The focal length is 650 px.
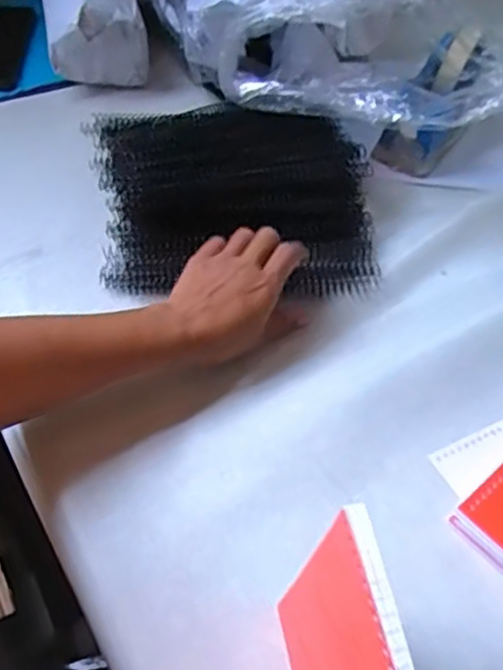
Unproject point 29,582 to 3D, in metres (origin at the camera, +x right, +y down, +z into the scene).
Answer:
(-0.348, 0.388, 1.011)

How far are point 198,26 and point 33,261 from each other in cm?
27.0

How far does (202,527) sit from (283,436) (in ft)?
0.287

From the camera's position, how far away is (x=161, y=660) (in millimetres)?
386

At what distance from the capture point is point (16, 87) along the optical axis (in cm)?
69.4

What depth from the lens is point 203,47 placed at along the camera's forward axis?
629 mm

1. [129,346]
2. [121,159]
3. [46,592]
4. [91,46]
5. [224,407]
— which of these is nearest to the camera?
[129,346]

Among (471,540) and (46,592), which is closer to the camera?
(471,540)

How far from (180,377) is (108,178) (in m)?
0.245

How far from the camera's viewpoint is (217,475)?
45.2cm

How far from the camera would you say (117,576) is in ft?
1.338

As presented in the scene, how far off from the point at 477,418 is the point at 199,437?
211 mm

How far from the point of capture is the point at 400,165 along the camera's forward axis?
2.244ft

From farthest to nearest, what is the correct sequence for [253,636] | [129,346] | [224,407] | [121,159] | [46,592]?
[46,592]
[121,159]
[224,407]
[129,346]
[253,636]

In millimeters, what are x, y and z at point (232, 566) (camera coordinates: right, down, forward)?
(-13, 145, 421)

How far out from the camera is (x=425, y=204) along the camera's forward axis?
665 millimetres

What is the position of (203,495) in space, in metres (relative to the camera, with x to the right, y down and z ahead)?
(-0.033, 0.107, 0.443)

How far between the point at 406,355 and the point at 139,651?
29.4cm

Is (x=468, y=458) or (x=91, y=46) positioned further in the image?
(x=91, y=46)

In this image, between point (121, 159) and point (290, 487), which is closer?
point (290, 487)

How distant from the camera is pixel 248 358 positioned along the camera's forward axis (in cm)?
51.6

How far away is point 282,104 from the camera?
1.961ft

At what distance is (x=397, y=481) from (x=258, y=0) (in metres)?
0.407
